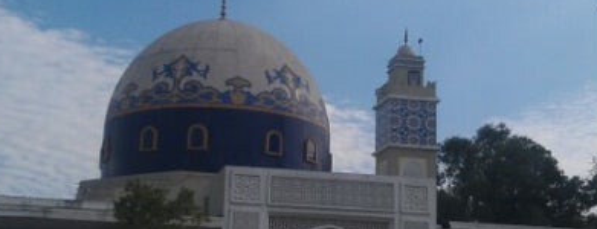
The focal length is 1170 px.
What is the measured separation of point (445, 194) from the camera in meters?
41.0

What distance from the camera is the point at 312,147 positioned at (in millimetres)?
22591

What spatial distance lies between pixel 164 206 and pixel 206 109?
6844 mm

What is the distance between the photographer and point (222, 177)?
18.7m

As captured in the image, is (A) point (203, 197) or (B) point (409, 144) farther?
(B) point (409, 144)

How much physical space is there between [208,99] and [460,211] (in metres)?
19.8

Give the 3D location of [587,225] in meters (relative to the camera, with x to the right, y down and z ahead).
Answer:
(9.22, 3.54, 37.35)

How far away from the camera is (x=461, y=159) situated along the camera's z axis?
42.8m

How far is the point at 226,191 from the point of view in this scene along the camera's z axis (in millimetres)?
18362

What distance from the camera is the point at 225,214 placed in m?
18.3

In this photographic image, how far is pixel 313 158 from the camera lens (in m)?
22.6

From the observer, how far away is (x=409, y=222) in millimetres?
19088

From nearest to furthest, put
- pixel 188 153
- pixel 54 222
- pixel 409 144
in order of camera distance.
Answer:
1. pixel 54 222
2. pixel 188 153
3. pixel 409 144

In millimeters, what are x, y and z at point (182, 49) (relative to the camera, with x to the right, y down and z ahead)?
(-2245, -1255, 22596)

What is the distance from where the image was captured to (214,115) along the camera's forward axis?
21698 mm

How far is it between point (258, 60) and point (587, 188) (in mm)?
18851

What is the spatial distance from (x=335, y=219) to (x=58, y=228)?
14.6ft

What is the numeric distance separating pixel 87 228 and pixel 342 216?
161 inches

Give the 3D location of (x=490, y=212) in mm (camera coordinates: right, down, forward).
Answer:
(6458, 3307, 39220)

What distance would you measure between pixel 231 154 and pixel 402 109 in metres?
14.1

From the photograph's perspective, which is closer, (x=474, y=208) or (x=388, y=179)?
(x=388, y=179)

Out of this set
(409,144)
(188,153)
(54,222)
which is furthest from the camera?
(409,144)

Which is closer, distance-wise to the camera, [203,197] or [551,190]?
[203,197]
